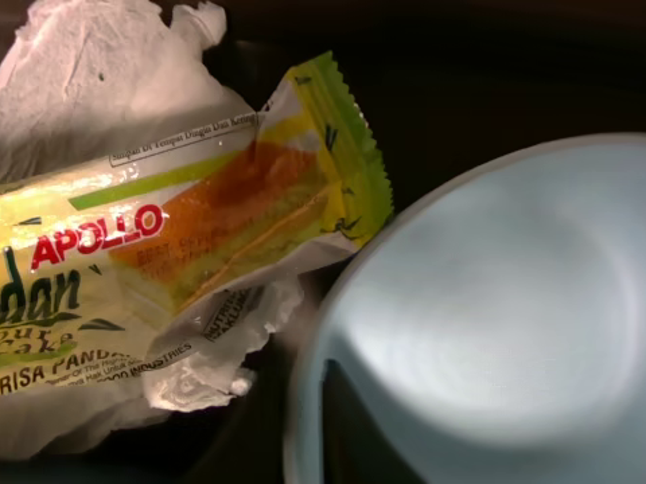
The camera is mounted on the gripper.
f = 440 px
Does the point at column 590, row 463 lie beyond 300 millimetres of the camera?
No
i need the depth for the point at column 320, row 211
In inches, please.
About 3.9 inches.
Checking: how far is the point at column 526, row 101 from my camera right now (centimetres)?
12.5 centimetres or so.
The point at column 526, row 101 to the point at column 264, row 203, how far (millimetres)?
I'd say 80 millimetres.
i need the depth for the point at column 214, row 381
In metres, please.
Maybe 0.104 metres.
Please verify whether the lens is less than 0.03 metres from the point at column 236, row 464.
No
